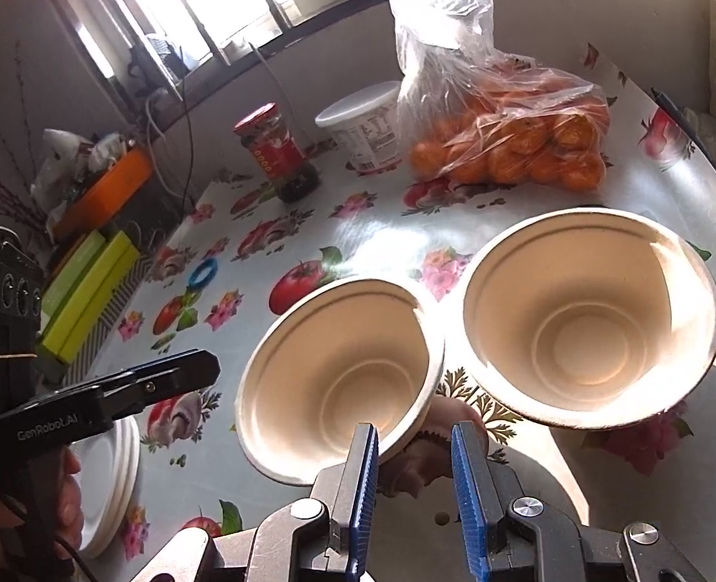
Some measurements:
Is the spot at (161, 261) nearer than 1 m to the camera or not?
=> yes
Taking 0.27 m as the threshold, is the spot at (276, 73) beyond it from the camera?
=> yes
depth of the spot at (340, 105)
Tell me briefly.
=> Around 0.459 m.
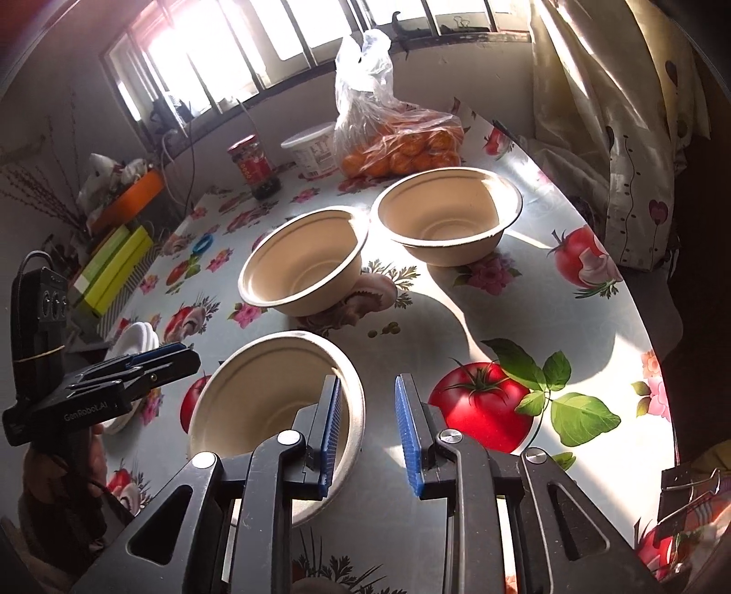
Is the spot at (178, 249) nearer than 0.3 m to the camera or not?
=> no
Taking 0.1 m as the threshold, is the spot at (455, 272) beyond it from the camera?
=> yes
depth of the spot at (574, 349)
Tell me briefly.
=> Around 0.155 m.
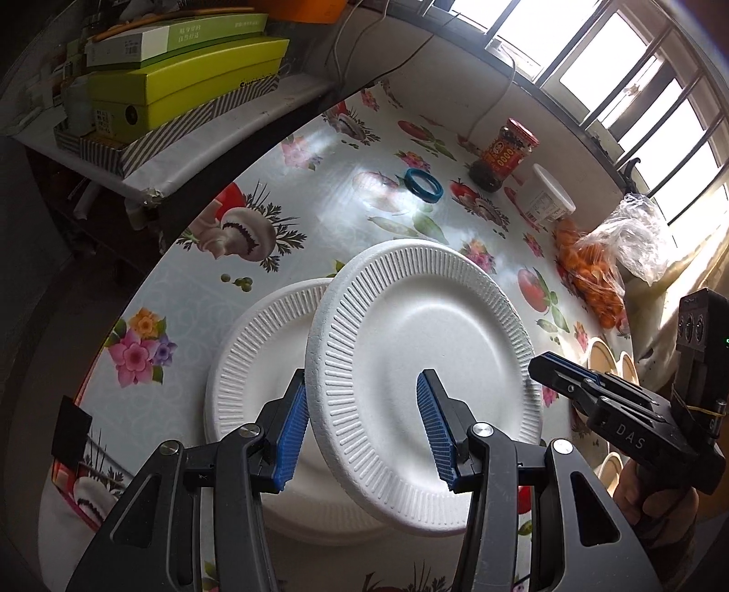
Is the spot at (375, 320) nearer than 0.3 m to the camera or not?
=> yes
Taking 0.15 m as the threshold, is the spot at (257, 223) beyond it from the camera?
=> yes
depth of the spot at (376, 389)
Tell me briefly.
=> Around 0.129 m.
